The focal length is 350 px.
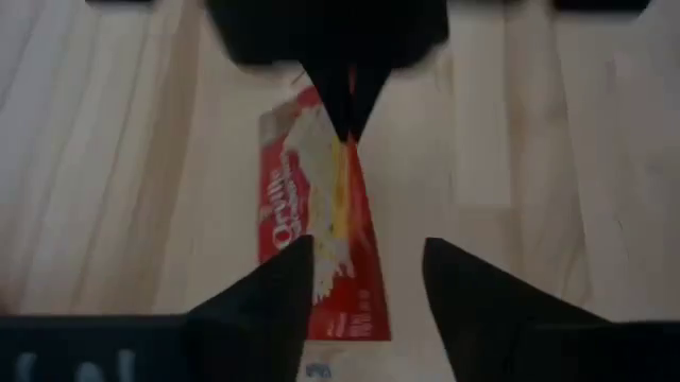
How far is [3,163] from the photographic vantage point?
24.5 cm

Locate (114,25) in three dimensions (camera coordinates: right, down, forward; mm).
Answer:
(-189, -140, 282)

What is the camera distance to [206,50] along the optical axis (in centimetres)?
27.9

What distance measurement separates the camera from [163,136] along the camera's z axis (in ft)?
0.842

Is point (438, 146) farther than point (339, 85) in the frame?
Yes

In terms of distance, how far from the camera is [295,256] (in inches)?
3.46

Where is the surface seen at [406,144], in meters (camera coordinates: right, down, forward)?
(0.049, -0.038, 0.263)

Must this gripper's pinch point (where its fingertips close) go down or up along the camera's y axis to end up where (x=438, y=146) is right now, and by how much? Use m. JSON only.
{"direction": "up", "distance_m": 0.055}

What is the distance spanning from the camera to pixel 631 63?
291 millimetres

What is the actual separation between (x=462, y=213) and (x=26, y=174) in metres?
0.315

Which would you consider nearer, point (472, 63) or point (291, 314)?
point (291, 314)

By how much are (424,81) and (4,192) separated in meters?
0.320

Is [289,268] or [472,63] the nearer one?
[289,268]

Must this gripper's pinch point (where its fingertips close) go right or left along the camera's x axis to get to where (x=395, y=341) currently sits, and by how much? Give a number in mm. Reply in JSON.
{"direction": "right", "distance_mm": 25}

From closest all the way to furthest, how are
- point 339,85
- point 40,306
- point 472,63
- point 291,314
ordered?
point 291,314, point 339,85, point 40,306, point 472,63

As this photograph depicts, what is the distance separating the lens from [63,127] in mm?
254

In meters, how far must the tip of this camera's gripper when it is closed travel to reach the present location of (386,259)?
0.133

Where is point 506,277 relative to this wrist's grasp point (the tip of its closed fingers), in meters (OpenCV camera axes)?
(0.027, 0.000, -0.033)

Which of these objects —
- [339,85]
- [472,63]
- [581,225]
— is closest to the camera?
[339,85]

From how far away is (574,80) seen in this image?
0.934 ft

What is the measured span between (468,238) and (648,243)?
13.4 centimetres

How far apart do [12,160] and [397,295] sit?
0.955 ft

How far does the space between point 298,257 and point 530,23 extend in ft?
1.056

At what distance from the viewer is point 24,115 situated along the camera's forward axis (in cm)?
25.6

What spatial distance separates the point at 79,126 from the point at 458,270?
0.961ft

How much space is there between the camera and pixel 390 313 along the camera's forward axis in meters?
0.229

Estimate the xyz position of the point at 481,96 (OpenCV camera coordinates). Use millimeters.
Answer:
(113, -80, 277)
